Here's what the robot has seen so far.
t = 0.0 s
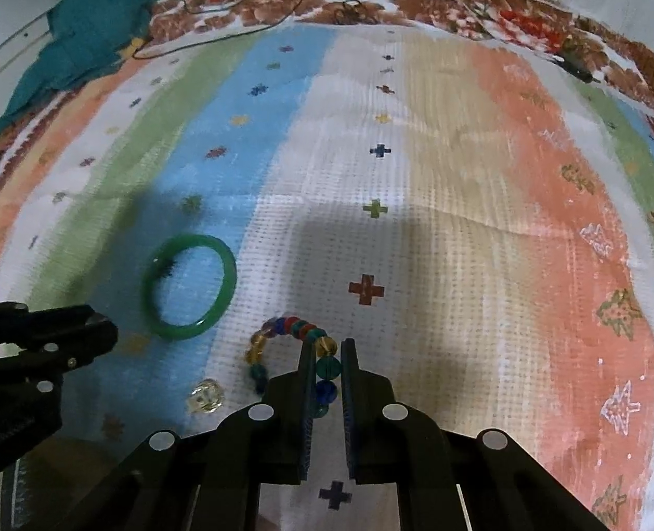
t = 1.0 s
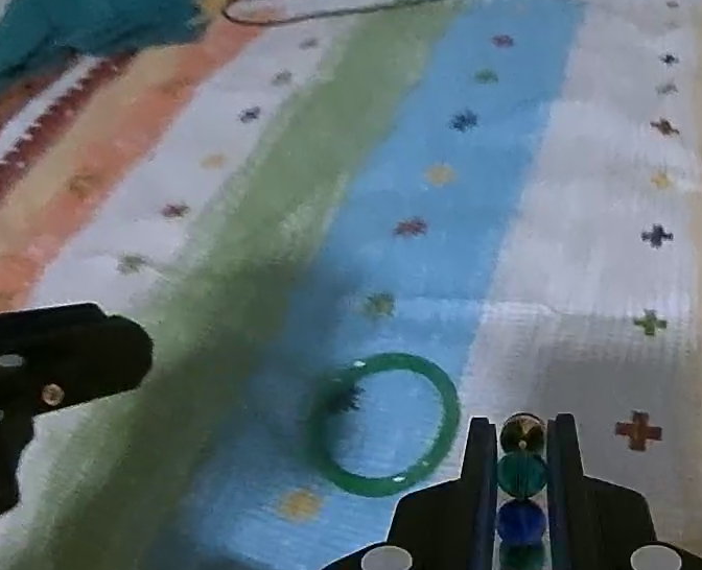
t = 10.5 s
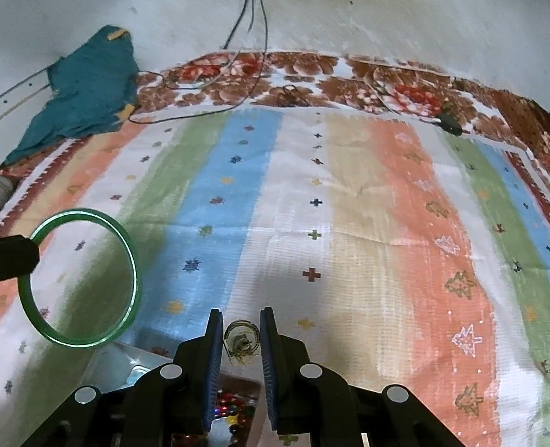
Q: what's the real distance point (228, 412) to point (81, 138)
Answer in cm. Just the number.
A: 79.3
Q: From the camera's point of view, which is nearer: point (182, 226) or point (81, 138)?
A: point (182, 226)
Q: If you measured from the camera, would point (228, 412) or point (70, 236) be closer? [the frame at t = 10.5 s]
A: point (228, 412)
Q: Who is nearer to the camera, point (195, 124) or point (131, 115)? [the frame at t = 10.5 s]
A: point (195, 124)
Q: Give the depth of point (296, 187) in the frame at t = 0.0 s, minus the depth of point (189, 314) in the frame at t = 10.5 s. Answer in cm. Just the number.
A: -4.9
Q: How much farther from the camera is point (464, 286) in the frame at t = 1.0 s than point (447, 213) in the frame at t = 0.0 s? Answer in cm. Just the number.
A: 12.9
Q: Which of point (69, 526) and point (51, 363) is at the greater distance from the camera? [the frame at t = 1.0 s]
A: point (69, 526)
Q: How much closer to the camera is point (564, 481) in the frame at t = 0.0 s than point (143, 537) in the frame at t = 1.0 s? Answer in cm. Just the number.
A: 17.1
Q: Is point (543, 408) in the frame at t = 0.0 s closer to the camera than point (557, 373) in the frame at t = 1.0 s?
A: Yep.
